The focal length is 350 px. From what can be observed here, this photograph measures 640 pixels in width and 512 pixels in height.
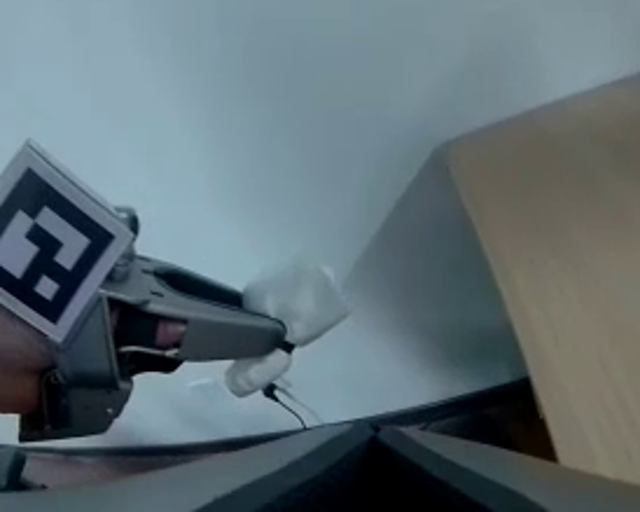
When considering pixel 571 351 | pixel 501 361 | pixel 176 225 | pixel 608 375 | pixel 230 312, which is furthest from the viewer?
pixel 501 361

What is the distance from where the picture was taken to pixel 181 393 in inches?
36.66

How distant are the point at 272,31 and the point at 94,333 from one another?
37.6cm

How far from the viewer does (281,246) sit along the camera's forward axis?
22.52 inches

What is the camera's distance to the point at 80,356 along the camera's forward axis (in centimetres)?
16.4

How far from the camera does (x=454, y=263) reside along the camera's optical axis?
0.555 meters

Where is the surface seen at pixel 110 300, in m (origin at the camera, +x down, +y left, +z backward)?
(0.022, 0.107, -0.171)

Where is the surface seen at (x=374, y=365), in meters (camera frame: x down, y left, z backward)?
(0.247, -0.119, -0.764)

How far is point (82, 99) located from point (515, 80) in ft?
1.941

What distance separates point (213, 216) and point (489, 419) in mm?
829

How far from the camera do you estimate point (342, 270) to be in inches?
23.21

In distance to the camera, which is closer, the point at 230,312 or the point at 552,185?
the point at 230,312

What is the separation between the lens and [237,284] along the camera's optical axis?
2.089 ft

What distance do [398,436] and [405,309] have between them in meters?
0.562

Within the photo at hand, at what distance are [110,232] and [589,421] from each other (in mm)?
248

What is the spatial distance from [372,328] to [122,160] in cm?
52.3

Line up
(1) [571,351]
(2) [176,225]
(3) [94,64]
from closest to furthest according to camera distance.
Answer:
(1) [571,351], (3) [94,64], (2) [176,225]

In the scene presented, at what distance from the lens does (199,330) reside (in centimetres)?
20.5

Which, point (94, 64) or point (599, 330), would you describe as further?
point (94, 64)

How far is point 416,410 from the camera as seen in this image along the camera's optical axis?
88.5cm

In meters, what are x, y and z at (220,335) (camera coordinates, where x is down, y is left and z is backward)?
(0.048, 0.061, -0.214)

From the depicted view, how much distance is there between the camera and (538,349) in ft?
0.575

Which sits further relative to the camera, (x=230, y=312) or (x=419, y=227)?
(x=419, y=227)
